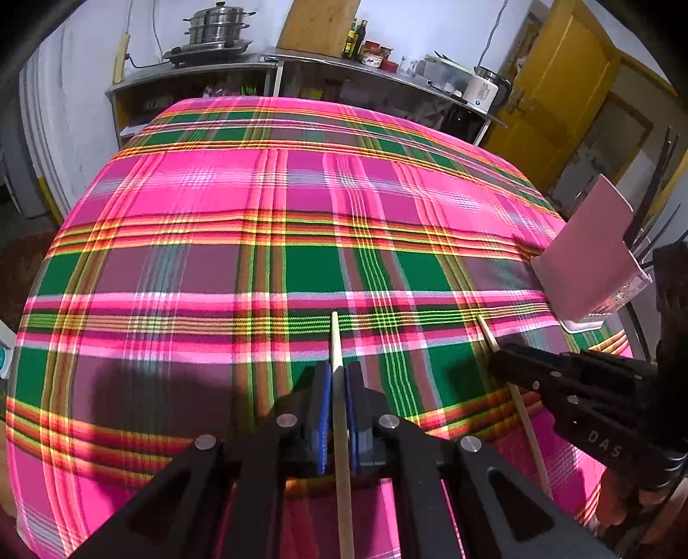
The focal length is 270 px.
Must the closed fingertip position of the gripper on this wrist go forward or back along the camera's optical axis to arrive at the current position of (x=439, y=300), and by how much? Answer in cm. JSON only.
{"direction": "forward", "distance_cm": 4.1}

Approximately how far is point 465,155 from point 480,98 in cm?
92.5

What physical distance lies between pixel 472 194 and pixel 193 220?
303 millimetres

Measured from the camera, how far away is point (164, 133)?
0.218 m

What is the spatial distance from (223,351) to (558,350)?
26.5 cm

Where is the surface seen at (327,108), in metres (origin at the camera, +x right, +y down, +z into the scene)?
(-0.022, -0.314, 0.348)

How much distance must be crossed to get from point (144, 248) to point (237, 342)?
95 mm

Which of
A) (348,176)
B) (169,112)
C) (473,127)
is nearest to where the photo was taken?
(348,176)

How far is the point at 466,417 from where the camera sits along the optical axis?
13.1 centimetres

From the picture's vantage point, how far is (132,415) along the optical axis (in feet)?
0.289

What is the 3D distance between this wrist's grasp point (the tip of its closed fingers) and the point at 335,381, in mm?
13

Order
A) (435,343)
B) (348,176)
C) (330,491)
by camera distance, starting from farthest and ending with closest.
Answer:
(348,176), (435,343), (330,491)

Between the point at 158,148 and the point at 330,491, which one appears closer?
the point at 330,491

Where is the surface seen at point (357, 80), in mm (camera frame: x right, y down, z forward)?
(86, -1140, 1010)

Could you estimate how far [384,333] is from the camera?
0.148 meters

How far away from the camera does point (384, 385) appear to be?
132 mm

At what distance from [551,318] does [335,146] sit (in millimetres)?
291

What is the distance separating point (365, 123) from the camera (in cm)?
33.4

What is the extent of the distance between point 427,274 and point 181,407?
0.567 feet

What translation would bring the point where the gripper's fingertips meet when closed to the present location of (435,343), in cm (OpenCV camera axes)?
(5.8, -0.9, 2.2)

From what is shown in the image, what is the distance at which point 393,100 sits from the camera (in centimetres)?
113.2

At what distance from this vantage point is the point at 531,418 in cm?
13.8

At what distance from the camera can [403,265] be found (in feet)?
0.592

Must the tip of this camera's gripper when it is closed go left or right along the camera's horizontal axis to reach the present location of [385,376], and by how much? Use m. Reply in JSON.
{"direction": "right", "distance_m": 0.024}

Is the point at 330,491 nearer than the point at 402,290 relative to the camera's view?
Yes

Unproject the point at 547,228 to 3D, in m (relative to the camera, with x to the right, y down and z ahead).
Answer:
(0.339, -0.119, 0.324)

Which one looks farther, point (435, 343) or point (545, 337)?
point (545, 337)
